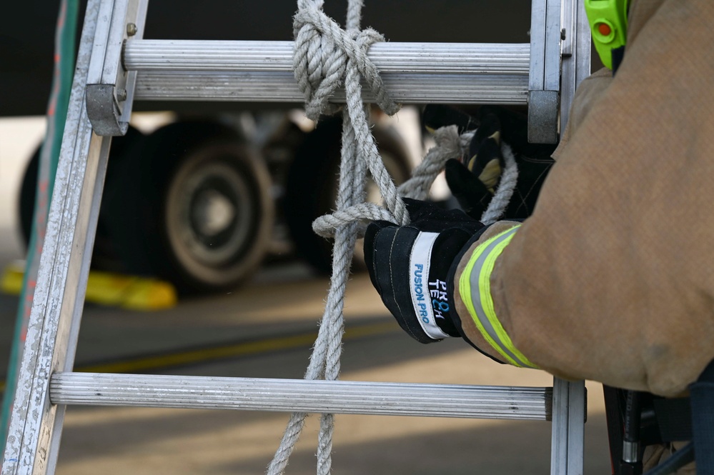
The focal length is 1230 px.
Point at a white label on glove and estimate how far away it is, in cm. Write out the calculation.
Position in the image: (420, 285)
Opposite edges: (419, 233), (429, 336)
Span in the image = sqrt((429 - 419)^2 + (336 - 233)^2) = 103 px
Real span ≈ 9.0 cm
Depth = focal length * real span / span in the image = 1230 * 9.0 / 103 = 107.5 cm
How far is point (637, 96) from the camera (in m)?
0.91
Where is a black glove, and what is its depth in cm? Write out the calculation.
Position in the image: (420, 267)
Opposite edges: (417, 340), (422, 201)
Span in the image = sqrt((422 - 417)^2 + (340 - 201)^2) = 139 px
Real span ≈ 12.2 cm
Depth = focal length * real span / span in the image = 1230 * 12.2 / 139 = 108.0 cm
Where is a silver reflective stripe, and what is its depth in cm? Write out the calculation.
Position in the image: (480, 303)
Opposite edges: (489, 243), (519, 365)
Span in the image = sqrt((519 - 489)^2 + (365 - 243)^2) = 126 px
Real span ≈ 10.1 cm
Depth = focal length * real span / span in the image = 1230 * 10.1 / 126 = 98.6 cm
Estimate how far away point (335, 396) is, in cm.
110.4
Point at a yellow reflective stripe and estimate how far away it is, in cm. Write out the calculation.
Position in the image: (484, 298)
Opposite edges: (480, 244), (506, 360)
Span in the image = sqrt((506 - 480)^2 + (360 - 244)^2) = 119 px
Real span ≈ 9.6 cm
Depth = focal length * real span / span in the image = 1230 * 9.6 / 119 = 99.2 cm
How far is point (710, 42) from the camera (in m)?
0.91
